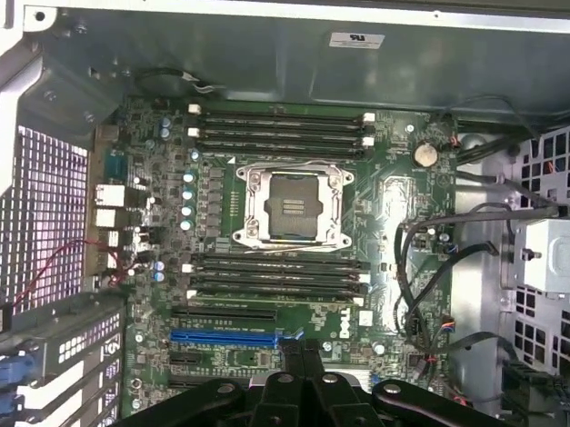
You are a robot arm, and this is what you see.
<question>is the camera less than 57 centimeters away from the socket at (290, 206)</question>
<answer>yes</answer>
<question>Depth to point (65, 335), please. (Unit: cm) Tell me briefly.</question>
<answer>22.1 centimeters or so.</answer>
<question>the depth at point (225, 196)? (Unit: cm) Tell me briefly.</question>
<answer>Somewhere near 31.7 centimeters.</answer>
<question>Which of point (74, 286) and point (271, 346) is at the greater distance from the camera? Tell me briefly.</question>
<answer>My answer is point (271, 346).</answer>
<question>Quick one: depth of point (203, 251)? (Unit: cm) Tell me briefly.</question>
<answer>31.5 centimeters or so.</answer>
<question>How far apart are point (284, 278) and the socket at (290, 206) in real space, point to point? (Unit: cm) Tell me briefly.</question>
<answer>Close to 6.3 centimeters.</answer>
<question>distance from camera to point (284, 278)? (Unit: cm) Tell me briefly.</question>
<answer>It's 31.3 centimeters away.</answer>
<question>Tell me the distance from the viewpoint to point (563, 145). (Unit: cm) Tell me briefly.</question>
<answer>Somewhere near 28.3 centimeters.</answer>
